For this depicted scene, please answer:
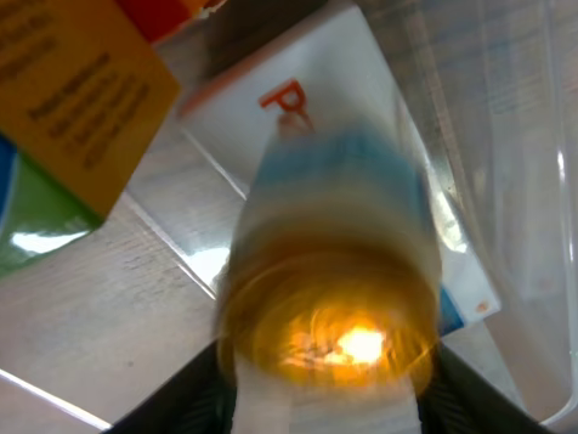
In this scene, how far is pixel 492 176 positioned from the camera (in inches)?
5.55

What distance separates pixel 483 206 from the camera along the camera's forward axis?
0.149 meters

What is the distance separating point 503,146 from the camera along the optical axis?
133 mm

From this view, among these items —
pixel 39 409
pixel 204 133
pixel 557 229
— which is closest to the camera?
pixel 204 133

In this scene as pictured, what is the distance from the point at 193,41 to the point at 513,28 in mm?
93

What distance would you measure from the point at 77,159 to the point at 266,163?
0.061m

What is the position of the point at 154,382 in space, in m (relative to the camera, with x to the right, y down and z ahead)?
(-0.073, 0.090, 0.223)

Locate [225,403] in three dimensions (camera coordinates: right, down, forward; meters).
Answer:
(-0.014, 0.041, 0.088)

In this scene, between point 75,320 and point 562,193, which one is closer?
point 562,193

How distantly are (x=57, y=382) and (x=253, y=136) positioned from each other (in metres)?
0.197

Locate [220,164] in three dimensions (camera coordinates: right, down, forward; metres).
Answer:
(-0.018, -0.014, 0.107)

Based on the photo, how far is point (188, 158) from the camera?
0.453 feet

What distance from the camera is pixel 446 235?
0.122 m

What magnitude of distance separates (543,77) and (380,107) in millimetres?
65

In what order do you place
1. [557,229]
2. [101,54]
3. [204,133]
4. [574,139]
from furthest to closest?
[557,229], [574,139], [204,133], [101,54]

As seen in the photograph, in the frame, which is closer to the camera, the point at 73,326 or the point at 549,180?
the point at 549,180

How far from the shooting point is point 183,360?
0.211 meters

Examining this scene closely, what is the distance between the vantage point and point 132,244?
0.162m

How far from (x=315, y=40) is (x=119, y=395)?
22.3 centimetres

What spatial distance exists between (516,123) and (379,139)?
61 mm

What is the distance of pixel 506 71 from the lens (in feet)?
0.386

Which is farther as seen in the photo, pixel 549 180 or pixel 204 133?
pixel 549 180

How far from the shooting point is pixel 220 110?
0.098 meters
